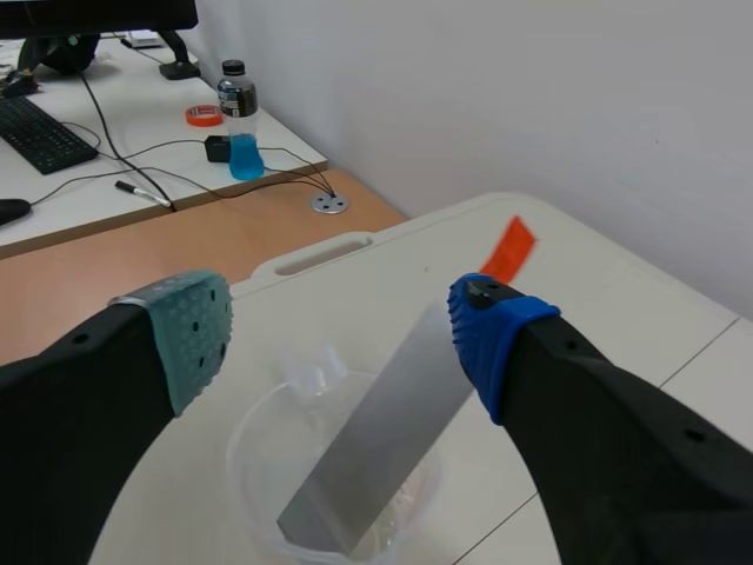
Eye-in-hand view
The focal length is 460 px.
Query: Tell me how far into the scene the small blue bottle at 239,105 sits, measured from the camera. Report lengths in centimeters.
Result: 84.4 centimeters from the camera.
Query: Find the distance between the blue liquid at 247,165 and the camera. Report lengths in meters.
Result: About 0.942 meters from the camera.
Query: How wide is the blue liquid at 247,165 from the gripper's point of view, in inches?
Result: Close to 2.3 inches.
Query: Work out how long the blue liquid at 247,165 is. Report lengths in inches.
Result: 3.5 inches end to end.
